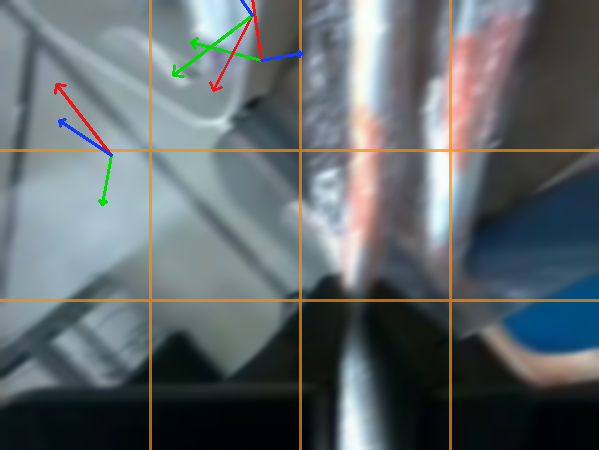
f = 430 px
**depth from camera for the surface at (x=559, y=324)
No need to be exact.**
Approximately 24 centimetres.

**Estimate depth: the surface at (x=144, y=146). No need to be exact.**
Approximately 182 centimetres.

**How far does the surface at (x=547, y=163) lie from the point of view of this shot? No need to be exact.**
Approximately 20 centimetres.

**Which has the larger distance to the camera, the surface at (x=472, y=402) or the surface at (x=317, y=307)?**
The surface at (x=317, y=307).

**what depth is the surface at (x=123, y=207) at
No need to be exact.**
Approximately 218 centimetres.

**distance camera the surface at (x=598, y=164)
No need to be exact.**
Approximately 19 centimetres.

